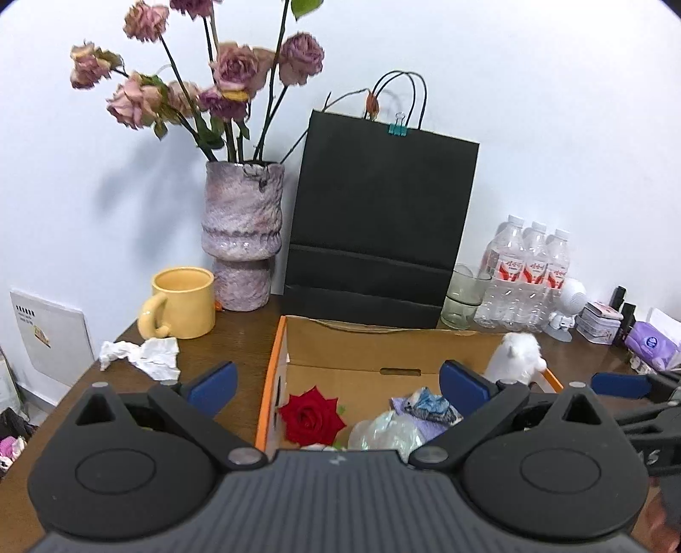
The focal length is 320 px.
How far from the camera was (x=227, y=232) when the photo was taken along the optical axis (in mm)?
450

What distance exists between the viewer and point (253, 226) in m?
0.456

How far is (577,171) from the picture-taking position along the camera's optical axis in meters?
0.516

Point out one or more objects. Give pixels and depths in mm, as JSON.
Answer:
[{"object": "tabletop", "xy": [230, 348], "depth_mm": 424}, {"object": "cardboard box", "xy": [272, 383], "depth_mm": 267}, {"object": "crumpled white tissue", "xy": [142, 358], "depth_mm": 341}]

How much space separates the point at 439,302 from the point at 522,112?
0.416 metres

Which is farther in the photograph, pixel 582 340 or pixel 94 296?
pixel 94 296

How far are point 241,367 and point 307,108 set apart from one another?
1.435 feet

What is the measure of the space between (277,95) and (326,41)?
13.8cm

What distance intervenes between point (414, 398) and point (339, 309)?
20.8cm

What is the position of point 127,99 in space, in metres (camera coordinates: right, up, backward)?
(-0.248, 0.218, -0.264)

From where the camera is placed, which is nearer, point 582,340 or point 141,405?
point 141,405

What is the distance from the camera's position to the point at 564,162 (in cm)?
51.2

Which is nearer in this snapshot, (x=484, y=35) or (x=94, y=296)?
(x=484, y=35)

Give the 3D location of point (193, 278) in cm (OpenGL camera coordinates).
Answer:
(-23.2, 1.0, -47.0)

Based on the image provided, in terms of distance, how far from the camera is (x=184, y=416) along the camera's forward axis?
2.82 inches

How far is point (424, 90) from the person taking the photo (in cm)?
48.0

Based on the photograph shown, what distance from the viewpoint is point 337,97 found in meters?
0.488

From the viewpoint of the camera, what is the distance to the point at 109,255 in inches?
23.72
